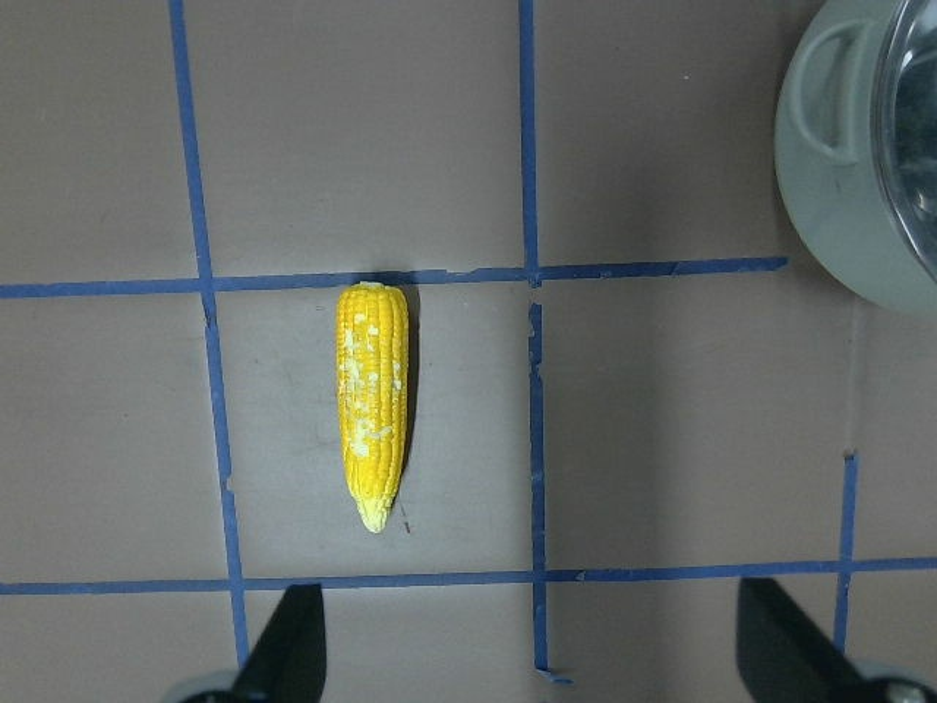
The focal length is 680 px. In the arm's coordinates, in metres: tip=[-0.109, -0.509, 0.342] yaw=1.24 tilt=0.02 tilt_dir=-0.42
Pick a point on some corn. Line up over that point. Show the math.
Corn: pixel (375, 404)
Where the gripper would land: (493, 369)
Error right in the image: about -0.081 m
Error up in the image: about -0.015 m
Image right, in the arm's axes = (cos(yaw), sin(yaw)) = (cos(1.24), sin(1.24)) = (0.325, 0.946)
Image up, in the arm's axes = (-sin(yaw), cos(yaw)) = (-0.946, 0.325)
Move = error right * image right + error up * image up = -0.081 * (0.325, 0.946) + (-0.015) * (-0.946, 0.325) = (-0.012, -0.082) m
Target = tip + move = (-0.109, -0.509) + (-0.012, -0.082) = (-0.121, -0.591) m
Distance to move = sqrt((-0.012)^2 + (-0.082)^2) = 0.083 m
Lined up before moving (within 0.02 m)? 0.083 >= 0.02, so no
